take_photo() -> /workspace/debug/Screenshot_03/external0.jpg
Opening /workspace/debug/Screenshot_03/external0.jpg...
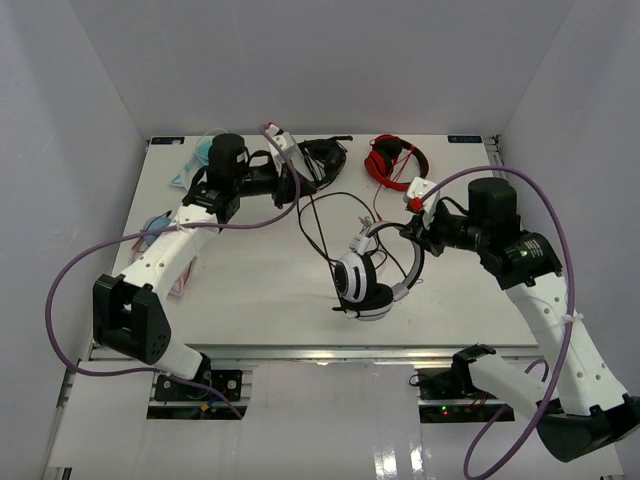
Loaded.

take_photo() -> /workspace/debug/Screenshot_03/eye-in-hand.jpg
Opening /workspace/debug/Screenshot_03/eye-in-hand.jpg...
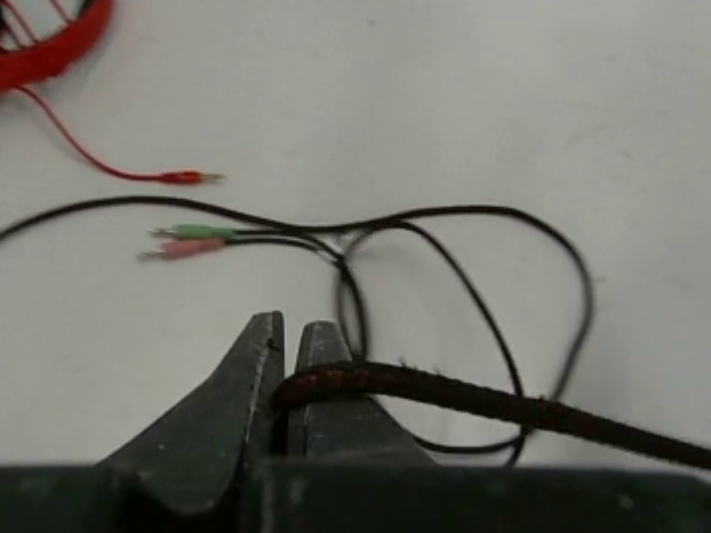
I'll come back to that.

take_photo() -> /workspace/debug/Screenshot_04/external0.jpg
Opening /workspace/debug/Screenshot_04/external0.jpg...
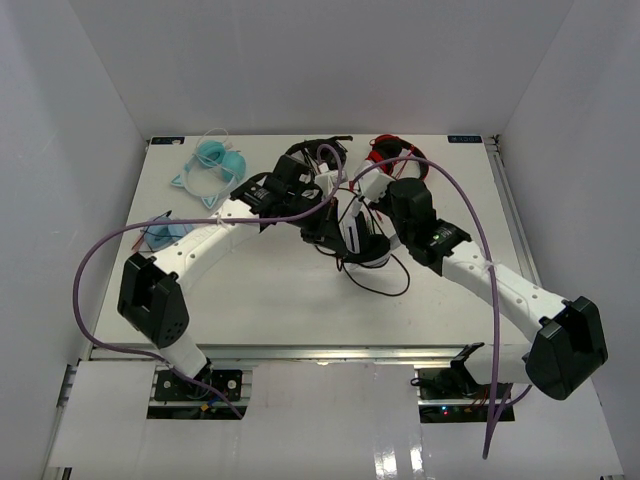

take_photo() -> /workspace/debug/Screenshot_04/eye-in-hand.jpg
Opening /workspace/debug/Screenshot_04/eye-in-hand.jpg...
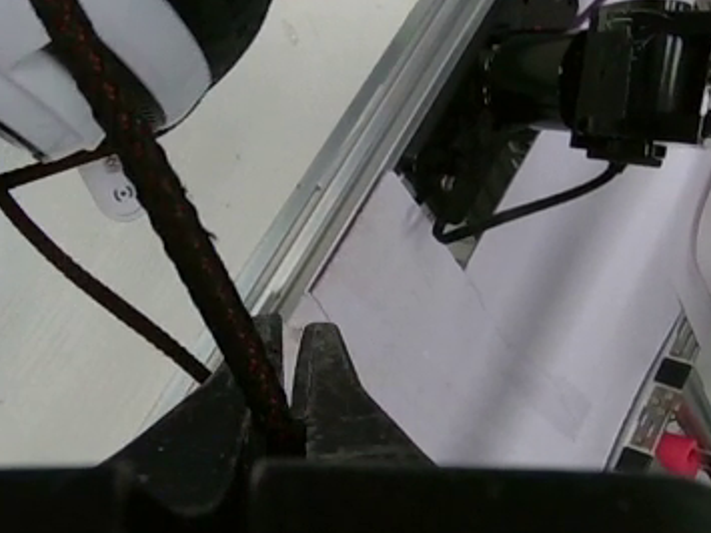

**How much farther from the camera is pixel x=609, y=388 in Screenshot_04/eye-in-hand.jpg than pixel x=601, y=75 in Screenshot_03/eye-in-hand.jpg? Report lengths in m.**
0.212 m

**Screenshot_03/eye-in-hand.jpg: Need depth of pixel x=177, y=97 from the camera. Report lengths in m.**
0.496 m

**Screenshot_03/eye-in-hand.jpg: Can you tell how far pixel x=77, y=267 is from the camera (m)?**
0.436 m

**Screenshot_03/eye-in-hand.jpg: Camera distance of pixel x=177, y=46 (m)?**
0.513 m

